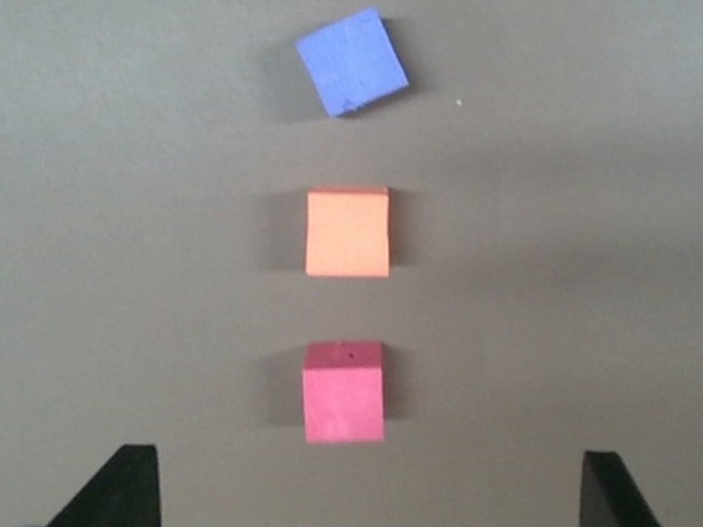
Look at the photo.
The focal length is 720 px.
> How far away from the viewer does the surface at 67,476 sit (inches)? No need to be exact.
25 in.
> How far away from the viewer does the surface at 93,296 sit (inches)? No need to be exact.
24 in.
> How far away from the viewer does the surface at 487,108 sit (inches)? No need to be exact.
22 in.
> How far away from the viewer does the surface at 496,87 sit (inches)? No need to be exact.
22 in.
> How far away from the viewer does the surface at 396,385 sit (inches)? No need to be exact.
24 in.
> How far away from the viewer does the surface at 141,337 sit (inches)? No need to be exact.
24 in.
